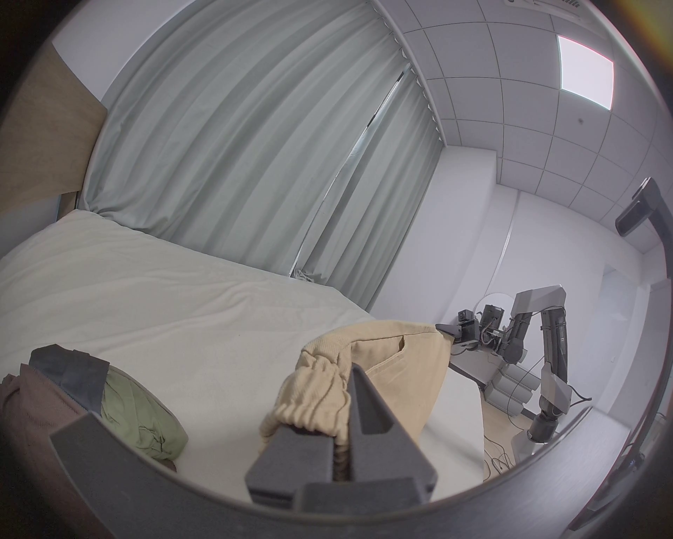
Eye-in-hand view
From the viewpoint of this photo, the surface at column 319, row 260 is 5.0 feet away.
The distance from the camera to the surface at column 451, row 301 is 7.3 feet.
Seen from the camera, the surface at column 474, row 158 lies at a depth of 6.4 feet.
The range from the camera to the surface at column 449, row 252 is 6.8 feet.
